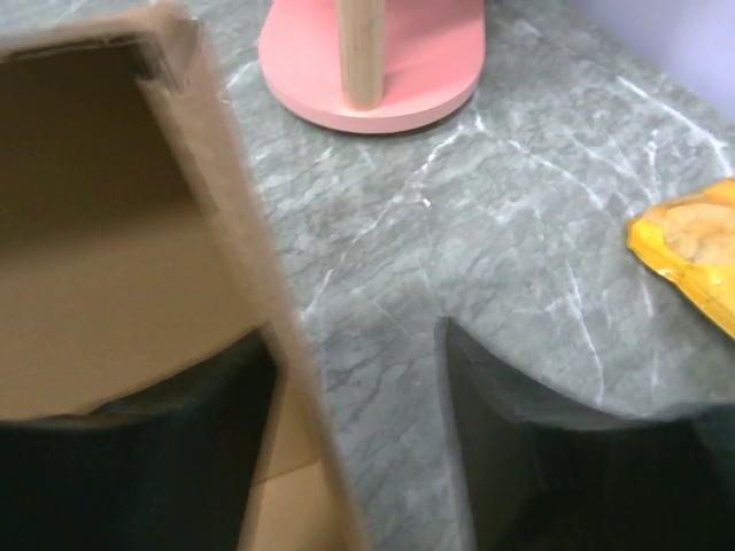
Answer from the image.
- what's the side-to-side gap from the fingers to the yellow bag at pixel [682, 238]
[cm]
- 18.7 centimeters to the right, more or less.
- Is the yellow bag at pixel [682, 238] beyond where the jaws end up after a 25 centimeters advance along their pointing direction?
- no
